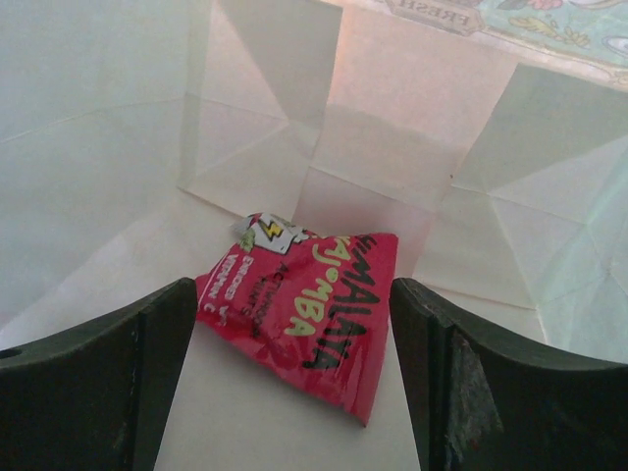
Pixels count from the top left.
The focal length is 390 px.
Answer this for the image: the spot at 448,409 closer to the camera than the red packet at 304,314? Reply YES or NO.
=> YES
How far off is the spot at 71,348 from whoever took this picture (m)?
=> 0.075 m
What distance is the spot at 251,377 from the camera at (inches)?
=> 6.5 in
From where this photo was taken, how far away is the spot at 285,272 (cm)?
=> 19.2 cm
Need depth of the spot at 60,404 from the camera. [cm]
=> 6.4 cm
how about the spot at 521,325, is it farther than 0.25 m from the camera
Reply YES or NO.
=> NO
